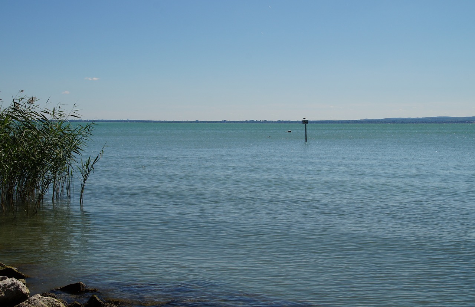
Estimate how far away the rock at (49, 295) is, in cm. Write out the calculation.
Opposite edges: (40, 294), (57, 297)
Actual size ≈ 29.8 cm
Size in the image = √((57 − 40)² + (297 − 294)²) = 17 px
Focal length ≈ 440 px
Distance = focal length × actual size ÷ size in the image = 440 × 29.8 ÷ 17 = 771.3 cm
